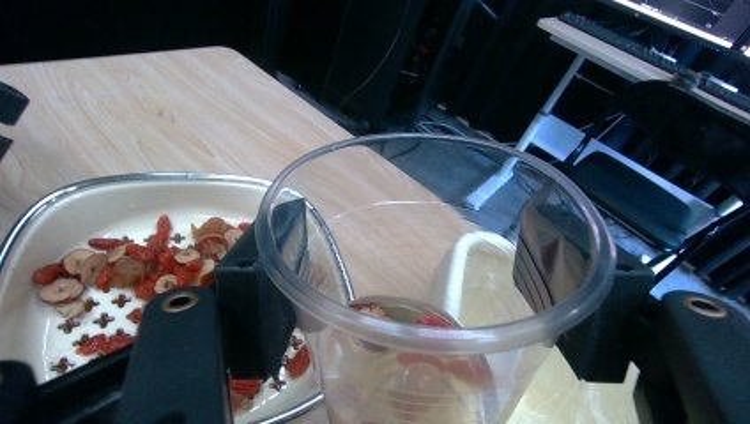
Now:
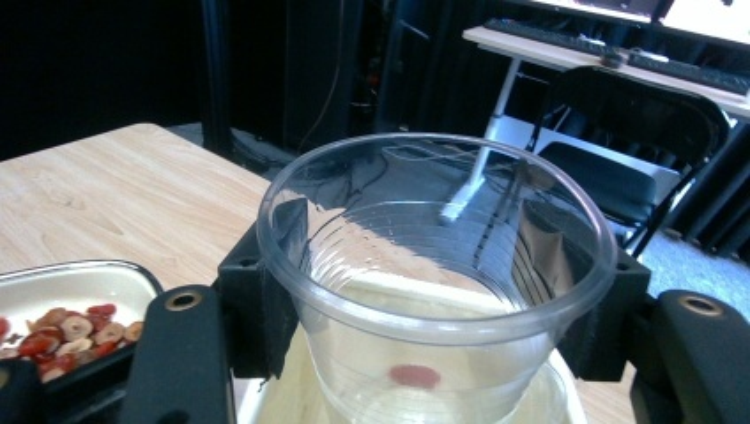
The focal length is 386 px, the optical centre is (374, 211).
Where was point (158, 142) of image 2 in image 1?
[240, 70]
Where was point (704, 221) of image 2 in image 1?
[721, 260]
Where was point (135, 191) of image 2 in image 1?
[222, 115]
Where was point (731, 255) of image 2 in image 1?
[738, 298]
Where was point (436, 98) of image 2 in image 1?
[482, 82]
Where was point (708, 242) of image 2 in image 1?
[718, 282]
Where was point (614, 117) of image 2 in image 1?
[675, 139]
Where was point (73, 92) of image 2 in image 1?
[134, 0]
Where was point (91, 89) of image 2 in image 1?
[151, 0]
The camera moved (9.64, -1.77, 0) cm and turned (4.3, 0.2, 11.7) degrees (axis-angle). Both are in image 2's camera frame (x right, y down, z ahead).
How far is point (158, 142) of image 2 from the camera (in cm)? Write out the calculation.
Match in image 1: (240, 70)
Lens distortion: small
Without the rotation = (240, 70) rotated by (-4.3, -0.2, -11.7) degrees = (219, 131)
Disparity in x = 219 − 158 = 61 px
Pixels from centre = 219 − 374 = -155 px
Depth = (focal length × move right − pixels from centre × move ahead) / disparity = (386 × 9.64 − (-155) × 0) / 61 = (3721.04 − 0) / 61 = 3721.04 / 61 = 61.0 cm
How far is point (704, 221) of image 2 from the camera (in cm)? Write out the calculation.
Match in image 1: (721, 260)
Lens distortion: small
Without the rotation = (721, 260) rotated by (-4.3, -0.2, -11.7) degrees = (726, 217)
Disparity in x = 726 − 704 = 22 px
Pixels from centre = 726 − 374 = 352 px
Depth = (focal length × move right − pixels from centre × move ahead) / disparity = (386 × 9.64 − 352 × 0) / 22 = (3721.04 − 0) / 22 = 3721.04 / 22 = 169.1 cm
